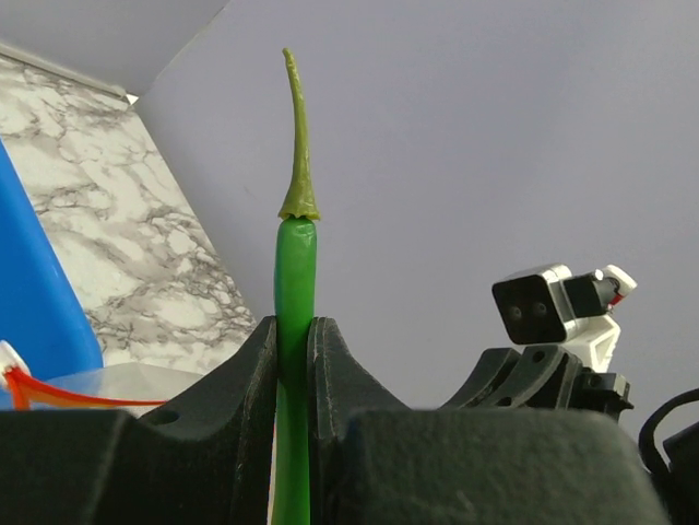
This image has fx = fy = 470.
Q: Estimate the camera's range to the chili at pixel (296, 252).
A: It's 5.4 inches away.
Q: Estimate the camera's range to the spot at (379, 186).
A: It's 26.7 inches away.
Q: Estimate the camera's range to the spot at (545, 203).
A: It's 24.1 inches away.
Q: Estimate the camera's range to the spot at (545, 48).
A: It's 23.8 inches away.
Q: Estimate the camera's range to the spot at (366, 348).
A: It's 27.3 inches away.
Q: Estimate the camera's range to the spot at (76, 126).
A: It's 23.5 inches away.
